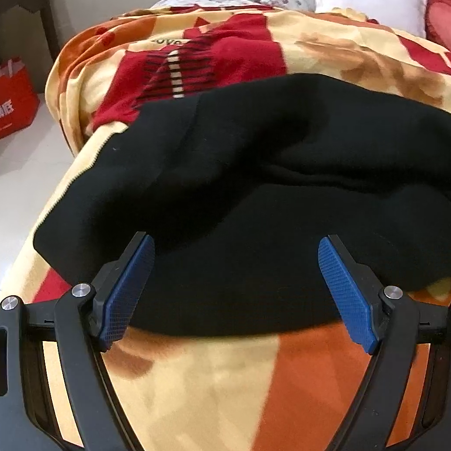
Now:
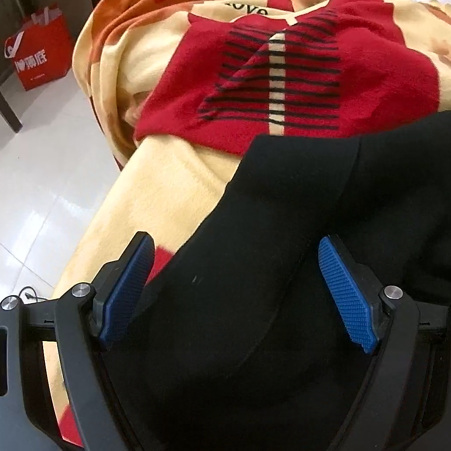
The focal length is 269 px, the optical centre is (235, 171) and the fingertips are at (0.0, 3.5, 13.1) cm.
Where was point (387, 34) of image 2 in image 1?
[253, 37]
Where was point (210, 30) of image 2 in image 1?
[135, 56]
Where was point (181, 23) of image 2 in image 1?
[121, 58]
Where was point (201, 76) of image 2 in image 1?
[131, 86]
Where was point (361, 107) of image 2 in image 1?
[229, 83]
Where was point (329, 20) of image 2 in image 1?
[207, 36]
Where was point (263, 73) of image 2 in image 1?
[167, 76]
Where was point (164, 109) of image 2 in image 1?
[109, 109]
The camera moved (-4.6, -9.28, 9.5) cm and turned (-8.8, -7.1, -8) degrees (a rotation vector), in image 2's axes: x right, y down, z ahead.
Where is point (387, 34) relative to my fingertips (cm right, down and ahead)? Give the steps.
In image 1: (253, 37)
Lens distortion: too large to triangulate
Depth ≈ 18.3 cm
Right of the camera ≈ 13.2 cm
Down from the camera ≈ -11.9 cm
Offset = (right, down, depth) - fingertips = (13.2, -11.9, 18.3) - (0.0, 3.5, 13.1) = (13.2, -15.4, 5.2) cm
Between the fingers? no
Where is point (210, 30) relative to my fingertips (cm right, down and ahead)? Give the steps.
In image 1: (135, 56)
Lens distortion: too large to triangulate
Depth ≈ 19.4 cm
Right of the camera ≈ -2.0 cm
Down from the camera ≈ -11.4 cm
Offset = (right, down, depth) - fingertips = (-2.0, -11.4, 19.4) - (0.0, 3.5, 13.1) = (-2.0, -14.9, 6.3) cm
Between the fingers? no
